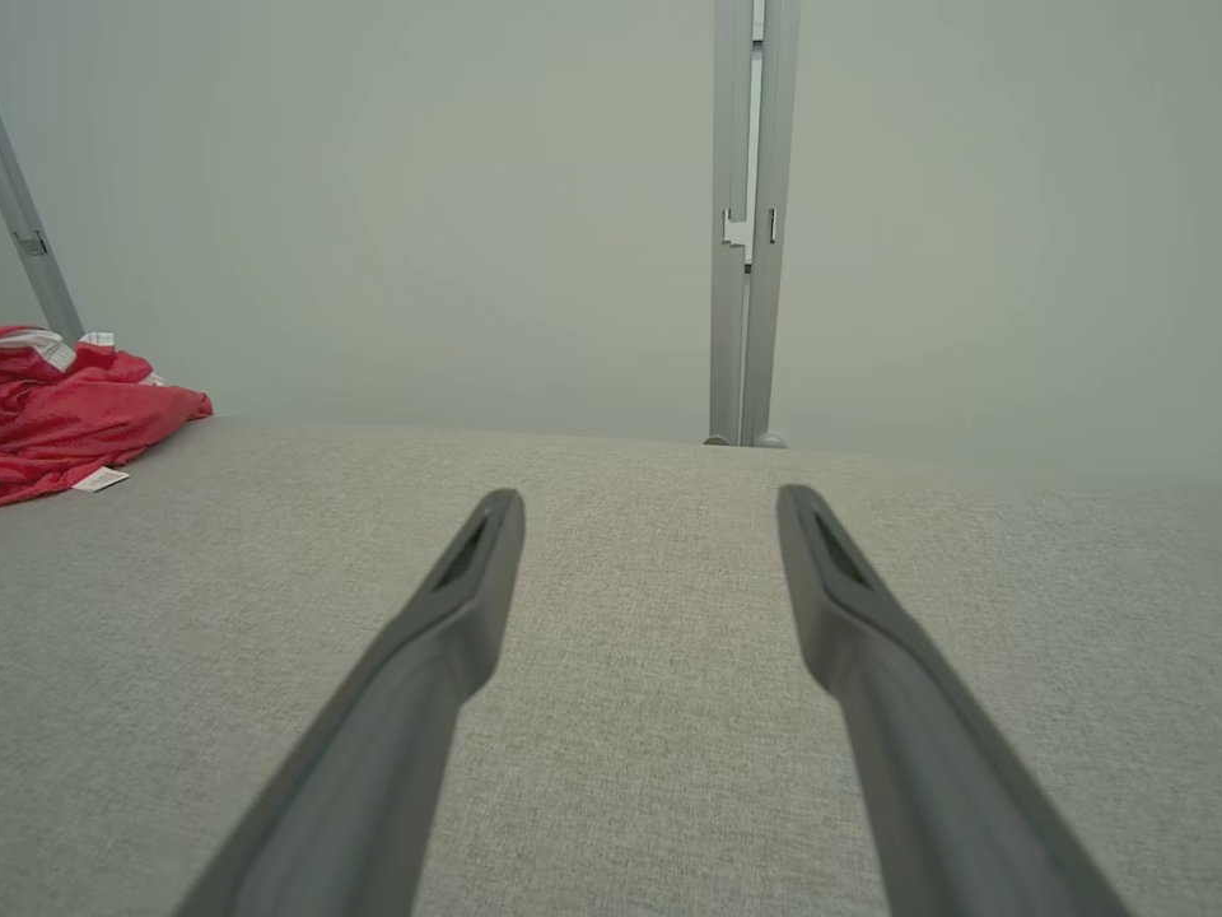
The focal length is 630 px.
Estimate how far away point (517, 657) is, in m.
0.278
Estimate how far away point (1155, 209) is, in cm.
58.1
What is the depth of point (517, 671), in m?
0.271
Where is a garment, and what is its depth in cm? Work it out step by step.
Pixel: (19, 409)
Edges: (9, 326), (51, 491)
Apparent size = sqrt((51 - 9)^2 + (491 - 326)^2) = 170 px
Actual size ≈ 12.4 cm
Depth = focal length * actual size / apparent size = 630 * 12.4 / 170 = 46.0 cm
